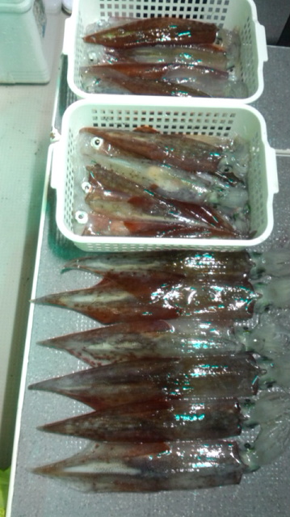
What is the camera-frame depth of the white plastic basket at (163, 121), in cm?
57.2
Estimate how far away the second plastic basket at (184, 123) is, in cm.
57.2
